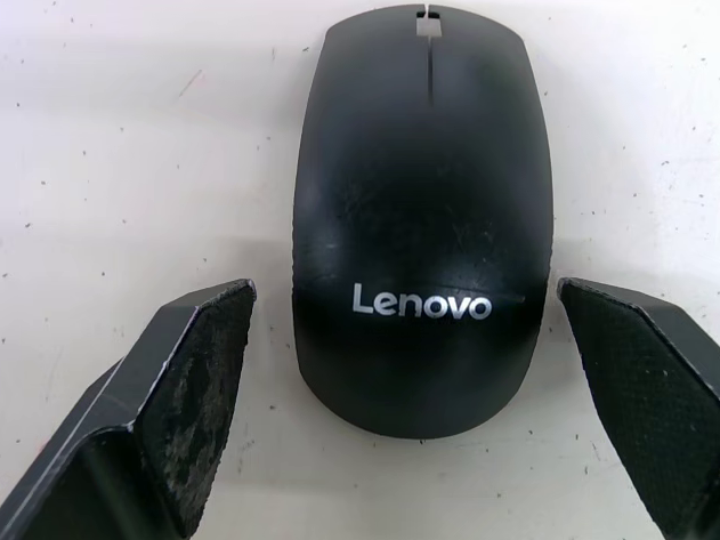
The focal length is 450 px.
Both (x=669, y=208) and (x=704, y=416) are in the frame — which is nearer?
(x=704, y=416)

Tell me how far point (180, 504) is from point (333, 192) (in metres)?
0.061

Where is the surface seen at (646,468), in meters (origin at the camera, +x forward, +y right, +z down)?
(0.071, 0.046, 0.032)

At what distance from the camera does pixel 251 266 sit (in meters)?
0.110

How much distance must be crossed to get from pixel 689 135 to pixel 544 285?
0.070m

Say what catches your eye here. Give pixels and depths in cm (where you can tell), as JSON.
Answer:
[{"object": "mouse cover", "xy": [420, 214], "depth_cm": 8.7}, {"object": "table", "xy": [134, 144]}]

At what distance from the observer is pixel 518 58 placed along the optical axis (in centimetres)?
10.9

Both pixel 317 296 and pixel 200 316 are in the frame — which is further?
pixel 317 296

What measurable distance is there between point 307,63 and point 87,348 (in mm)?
95

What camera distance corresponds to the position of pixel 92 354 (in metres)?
0.104

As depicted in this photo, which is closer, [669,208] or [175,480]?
[175,480]

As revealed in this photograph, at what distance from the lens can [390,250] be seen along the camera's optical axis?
0.286 ft

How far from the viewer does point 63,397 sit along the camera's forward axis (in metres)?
0.101

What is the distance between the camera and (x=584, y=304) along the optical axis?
0.091 meters

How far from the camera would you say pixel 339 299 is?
88 mm

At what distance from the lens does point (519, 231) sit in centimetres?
9.0

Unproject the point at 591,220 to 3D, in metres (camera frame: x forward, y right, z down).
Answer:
(0.113, 0.059, -0.013)

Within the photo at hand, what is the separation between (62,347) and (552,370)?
0.116m
